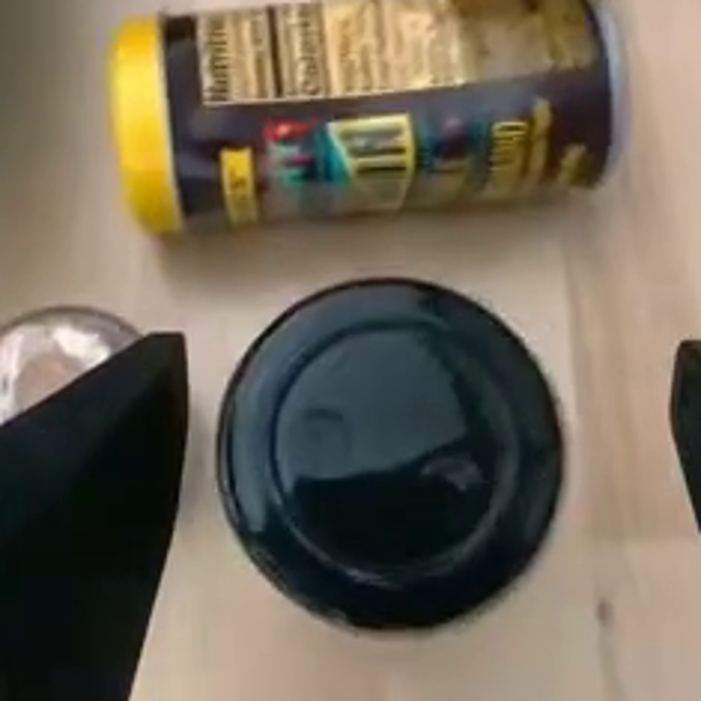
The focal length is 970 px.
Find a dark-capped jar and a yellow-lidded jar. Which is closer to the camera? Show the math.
Dark-capped jar: at (395, 451), depth ≈ 12.0 cm
Yellow-lidded jar: at (365, 108), depth ≈ 20.2 cm
Comparison: 12.0 < 20.2
Closer: dark-capped jar
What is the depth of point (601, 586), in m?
0.213
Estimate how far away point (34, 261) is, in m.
0.239
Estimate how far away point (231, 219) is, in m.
0.213
